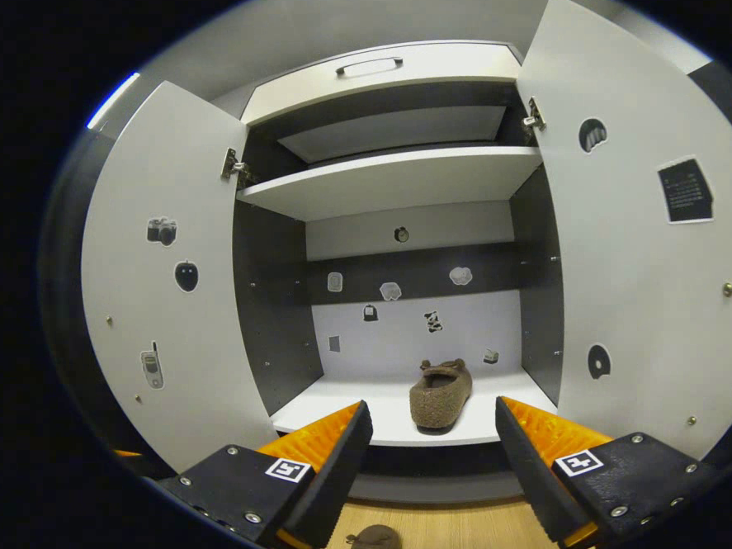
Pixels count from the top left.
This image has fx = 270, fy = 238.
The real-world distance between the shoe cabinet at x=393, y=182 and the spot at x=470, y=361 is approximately 0.51 m.
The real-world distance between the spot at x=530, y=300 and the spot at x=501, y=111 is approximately 0.46 m.
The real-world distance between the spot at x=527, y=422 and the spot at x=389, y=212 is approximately 0.62 m.
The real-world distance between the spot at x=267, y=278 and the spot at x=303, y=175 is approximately 0.25 m.
